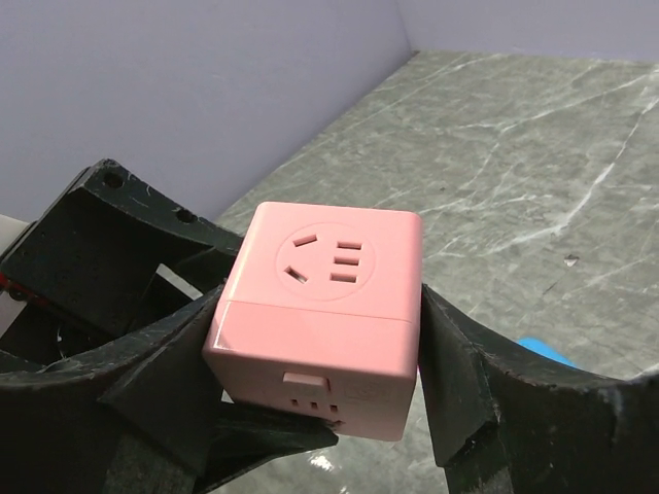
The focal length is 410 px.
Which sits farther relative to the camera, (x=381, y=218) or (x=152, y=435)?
(x=381, y=218)

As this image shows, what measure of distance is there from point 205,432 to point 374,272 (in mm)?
71

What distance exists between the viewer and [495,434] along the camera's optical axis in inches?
2.92

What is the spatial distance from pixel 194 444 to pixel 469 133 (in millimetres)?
517

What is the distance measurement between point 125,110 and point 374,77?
464 mm

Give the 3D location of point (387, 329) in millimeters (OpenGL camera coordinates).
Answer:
(14, -23, -109)

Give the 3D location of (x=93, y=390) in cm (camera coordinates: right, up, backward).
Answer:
(-4.1, -2.5, -6.8)

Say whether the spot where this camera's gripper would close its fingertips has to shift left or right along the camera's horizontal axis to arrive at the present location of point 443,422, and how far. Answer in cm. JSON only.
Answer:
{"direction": "right", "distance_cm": 3.5}

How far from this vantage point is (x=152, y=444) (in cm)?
8.9

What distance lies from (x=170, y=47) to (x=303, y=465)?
606 millimetres

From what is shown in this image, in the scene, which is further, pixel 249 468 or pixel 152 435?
pixel 249 468

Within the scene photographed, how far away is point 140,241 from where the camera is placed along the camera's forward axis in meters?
0.18

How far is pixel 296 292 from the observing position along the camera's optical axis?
0.12 metres

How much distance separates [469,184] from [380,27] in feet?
1.53

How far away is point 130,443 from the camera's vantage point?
0.261 ft

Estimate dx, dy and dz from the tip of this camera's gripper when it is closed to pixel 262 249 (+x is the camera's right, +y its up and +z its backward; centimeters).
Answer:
(-1.8, 1.7, 2.1)

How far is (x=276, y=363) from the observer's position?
10.7 centimetres

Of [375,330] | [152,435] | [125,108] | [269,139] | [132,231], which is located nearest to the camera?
[152,435]

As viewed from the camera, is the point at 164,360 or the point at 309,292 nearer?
the point at 164,360

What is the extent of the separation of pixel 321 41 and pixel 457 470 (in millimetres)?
761

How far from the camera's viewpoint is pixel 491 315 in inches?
13.81

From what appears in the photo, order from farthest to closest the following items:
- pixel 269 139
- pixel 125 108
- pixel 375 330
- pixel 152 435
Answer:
pixel 269 139 > pixel 125 108 > pixel 375 330 > pixel 152 435

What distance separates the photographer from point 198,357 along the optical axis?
0.12 metres

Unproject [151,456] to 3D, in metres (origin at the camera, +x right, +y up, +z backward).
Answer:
(-0.041, -0.047, -0.088)

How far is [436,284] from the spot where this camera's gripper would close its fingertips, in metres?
0.27

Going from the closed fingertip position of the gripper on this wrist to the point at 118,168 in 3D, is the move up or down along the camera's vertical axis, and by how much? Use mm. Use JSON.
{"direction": "up", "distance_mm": 51}

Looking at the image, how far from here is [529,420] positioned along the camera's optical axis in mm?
60
